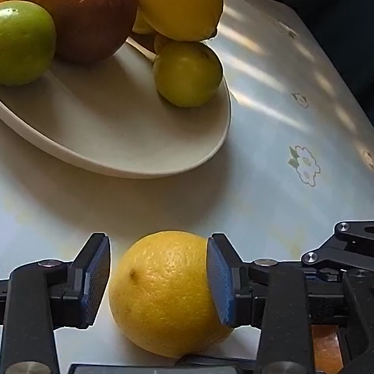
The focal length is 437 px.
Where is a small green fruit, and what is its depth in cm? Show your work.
Position in the image: (187, 72)
Edges: (152, 74), (223, 74)
Size in the image = 223 − 152 = 71 px
Real size ≈ 4.8 cm
Depth = focal length × real size ÷ size in the image = 437 × 4.8 ÷ 71 = 29.5 cm
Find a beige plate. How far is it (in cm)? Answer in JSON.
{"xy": [105, 137], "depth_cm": 25.2}
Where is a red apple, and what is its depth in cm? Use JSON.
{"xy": [85, 9], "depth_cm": 23.6}
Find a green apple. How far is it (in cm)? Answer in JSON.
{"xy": [11, 42], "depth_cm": 20.4}
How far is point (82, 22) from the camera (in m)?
0.239
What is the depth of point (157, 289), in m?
0.152
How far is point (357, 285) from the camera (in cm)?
8.8
